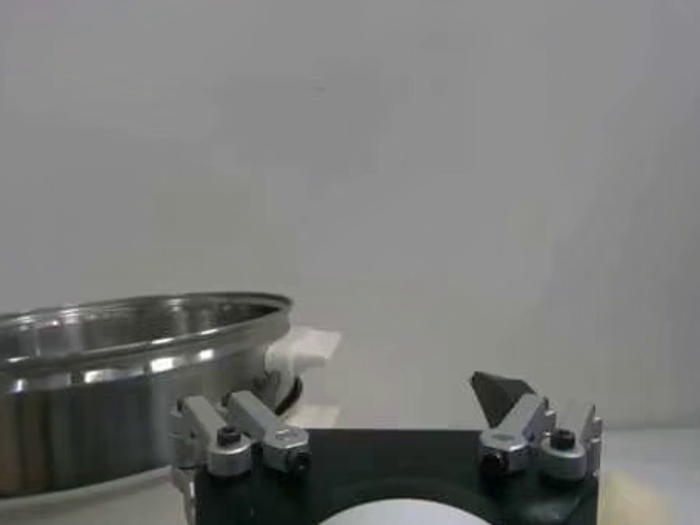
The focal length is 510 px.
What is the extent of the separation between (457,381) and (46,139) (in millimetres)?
585

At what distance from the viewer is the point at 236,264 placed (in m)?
0.628

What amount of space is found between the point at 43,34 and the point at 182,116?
180 mm

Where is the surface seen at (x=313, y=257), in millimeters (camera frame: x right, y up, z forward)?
(-46, 6, 634)

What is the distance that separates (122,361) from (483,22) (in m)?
0.504

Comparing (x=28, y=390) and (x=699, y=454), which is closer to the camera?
(x=28, y=390)

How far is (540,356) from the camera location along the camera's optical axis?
64.7cm

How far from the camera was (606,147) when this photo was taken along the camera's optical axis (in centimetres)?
57.8

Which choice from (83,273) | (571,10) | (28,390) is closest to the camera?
(28,390)

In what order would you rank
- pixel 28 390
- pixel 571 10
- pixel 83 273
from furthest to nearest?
pixel 83 273
pixel 571 10
pixel 28 390

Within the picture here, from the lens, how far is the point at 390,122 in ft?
1.914

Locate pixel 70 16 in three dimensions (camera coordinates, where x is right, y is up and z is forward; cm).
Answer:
(-32.0, 28.1, 57.4)

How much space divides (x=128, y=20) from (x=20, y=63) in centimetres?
13.8

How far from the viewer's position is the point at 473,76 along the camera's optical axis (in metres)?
0.566

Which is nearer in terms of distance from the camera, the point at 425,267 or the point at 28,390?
the point at 28,390

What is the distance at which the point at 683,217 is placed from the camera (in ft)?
1.953

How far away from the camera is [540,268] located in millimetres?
620

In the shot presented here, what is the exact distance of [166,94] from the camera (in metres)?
0.587

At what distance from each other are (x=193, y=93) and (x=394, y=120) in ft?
0.776

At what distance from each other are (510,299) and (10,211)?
622mm

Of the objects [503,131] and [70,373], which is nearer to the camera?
[70,373]

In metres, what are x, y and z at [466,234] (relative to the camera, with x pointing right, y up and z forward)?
(0.144, 0.034, 0.618)

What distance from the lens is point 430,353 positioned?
2.137 ft
